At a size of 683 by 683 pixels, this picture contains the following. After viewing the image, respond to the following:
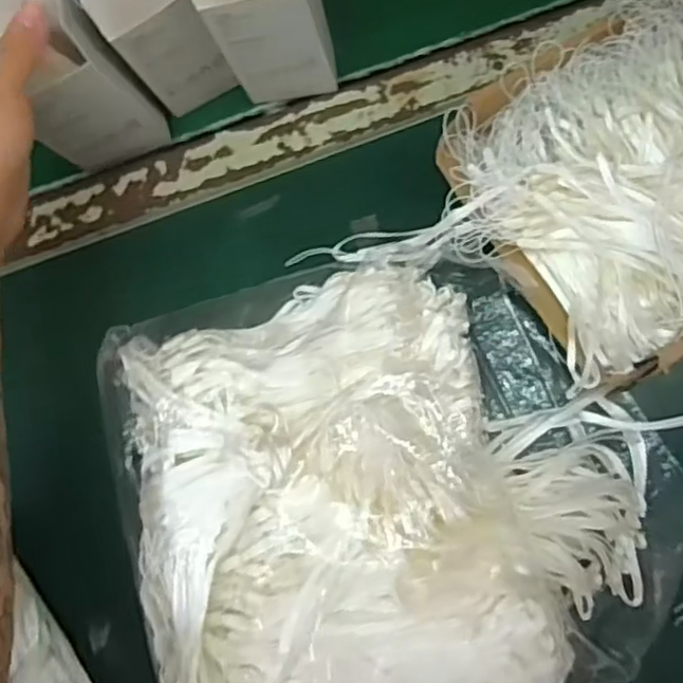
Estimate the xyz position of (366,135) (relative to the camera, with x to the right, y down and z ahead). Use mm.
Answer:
(18, -143, 457)

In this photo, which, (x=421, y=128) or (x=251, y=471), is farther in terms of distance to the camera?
(x=421, y=128)

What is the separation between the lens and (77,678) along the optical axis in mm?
412

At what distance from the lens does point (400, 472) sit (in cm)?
35.2

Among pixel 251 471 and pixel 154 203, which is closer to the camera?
pixel 251 471

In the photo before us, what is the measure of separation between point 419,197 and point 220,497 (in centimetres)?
21.3

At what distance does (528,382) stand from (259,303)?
0.170 m

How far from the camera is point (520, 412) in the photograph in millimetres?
414

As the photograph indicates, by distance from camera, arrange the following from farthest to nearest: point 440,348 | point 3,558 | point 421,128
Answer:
point 421,128 → point 440,348 → point 3,558

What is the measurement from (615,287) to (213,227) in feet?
0.856

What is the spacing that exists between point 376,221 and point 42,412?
23.5cm

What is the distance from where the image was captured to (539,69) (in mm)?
399

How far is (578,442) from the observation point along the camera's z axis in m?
0.395

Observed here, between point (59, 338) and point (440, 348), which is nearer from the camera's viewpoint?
point (440, 348)

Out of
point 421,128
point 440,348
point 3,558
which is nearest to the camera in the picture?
point 3,558

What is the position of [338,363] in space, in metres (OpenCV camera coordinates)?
(0.001, 0.008, 0.390)

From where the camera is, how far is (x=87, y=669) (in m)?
0.420

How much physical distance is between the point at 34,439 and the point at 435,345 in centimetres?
25.0

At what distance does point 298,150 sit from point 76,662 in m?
0.313

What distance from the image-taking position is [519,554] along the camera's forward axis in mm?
354

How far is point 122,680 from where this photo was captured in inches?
16.71

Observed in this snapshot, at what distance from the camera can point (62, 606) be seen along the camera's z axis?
43.5 centimetres

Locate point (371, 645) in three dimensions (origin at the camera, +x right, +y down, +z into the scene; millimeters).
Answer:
(18, 139, 362)
